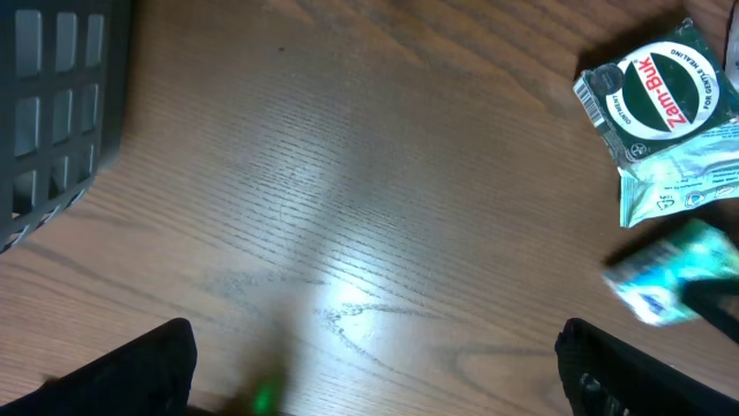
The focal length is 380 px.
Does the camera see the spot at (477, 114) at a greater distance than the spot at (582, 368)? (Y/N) Y.
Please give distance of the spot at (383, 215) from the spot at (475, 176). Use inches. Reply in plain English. Close to 3 inches.
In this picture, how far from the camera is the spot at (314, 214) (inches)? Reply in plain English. It's roughly 11 inches from the lens.
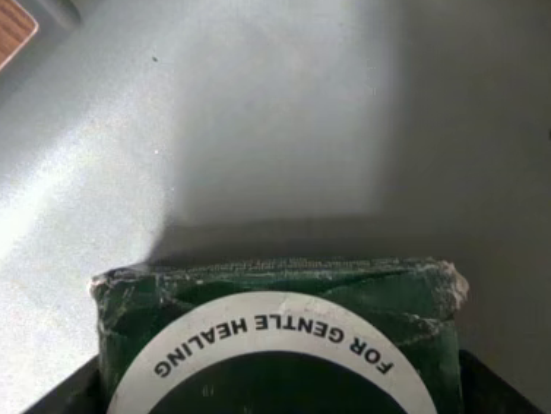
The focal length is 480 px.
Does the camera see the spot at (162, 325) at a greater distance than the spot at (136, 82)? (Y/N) N.
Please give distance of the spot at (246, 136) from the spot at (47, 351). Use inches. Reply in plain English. Close to 3 inches.
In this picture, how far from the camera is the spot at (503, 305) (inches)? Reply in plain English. It's roughly 4 inches from the lens.
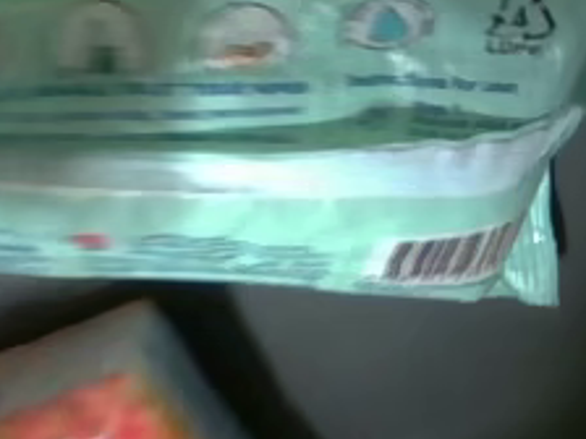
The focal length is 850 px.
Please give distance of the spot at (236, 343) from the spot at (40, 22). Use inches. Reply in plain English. Close to 3 inches.
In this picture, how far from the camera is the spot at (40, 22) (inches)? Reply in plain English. It's roughly 4 inches from the lens.
